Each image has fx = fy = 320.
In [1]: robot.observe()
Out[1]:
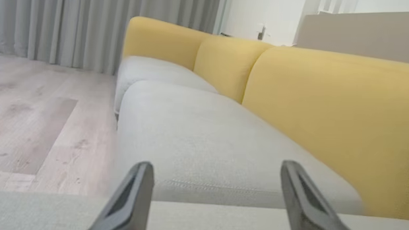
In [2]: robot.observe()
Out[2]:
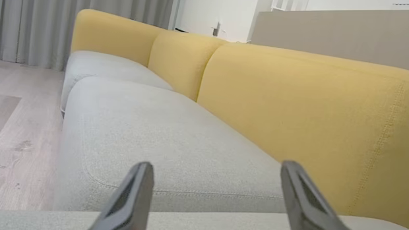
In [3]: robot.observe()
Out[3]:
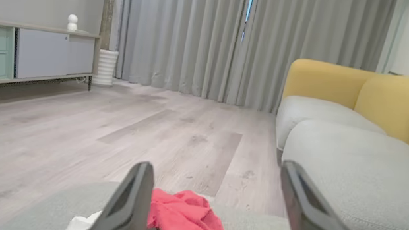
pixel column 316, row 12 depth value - 3.47 metres
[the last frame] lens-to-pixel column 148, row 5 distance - 3.79 metres
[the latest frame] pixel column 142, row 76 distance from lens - 3.91 metres
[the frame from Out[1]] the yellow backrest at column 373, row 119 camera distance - 0.85 metres
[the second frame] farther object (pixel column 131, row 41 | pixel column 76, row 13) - pixel column 76, row 13
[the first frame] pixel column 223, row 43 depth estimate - 2.21 metres
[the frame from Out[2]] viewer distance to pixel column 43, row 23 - 3.20 metres
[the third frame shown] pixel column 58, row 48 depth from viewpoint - 2.39 metres
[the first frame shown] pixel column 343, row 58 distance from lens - 1.12 metres
